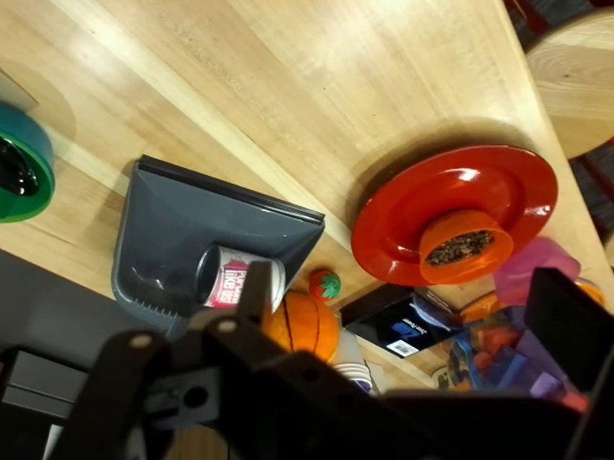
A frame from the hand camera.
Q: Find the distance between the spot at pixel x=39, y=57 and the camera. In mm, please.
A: 395 mm
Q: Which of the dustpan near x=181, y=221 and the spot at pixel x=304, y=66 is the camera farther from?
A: the dustpan near x=181, y=221
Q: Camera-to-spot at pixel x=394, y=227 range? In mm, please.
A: 594 mm
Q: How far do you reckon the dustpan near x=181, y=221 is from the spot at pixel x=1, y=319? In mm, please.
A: 2051 mm
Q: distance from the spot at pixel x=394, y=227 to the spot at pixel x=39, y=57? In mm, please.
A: 414 mm
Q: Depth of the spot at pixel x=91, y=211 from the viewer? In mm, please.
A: 529 mm
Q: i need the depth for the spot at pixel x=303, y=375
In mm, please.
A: 90 mm
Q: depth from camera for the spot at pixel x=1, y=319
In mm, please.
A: 2138 mm
